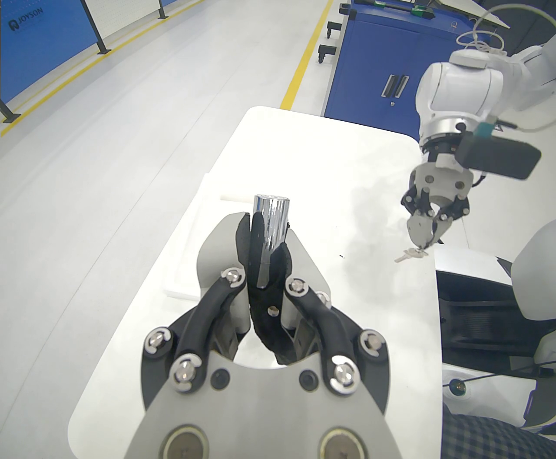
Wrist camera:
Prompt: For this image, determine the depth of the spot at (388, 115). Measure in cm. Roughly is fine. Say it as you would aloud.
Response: one hundred fifteen centimetres

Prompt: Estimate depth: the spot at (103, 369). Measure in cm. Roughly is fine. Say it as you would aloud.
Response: thirty-four centimetres

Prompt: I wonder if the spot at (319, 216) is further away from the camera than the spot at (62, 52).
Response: no

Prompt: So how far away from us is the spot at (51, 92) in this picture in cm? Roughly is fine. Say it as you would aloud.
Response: one hundred ninety-eight centimetres

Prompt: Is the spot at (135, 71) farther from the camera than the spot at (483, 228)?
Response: yes

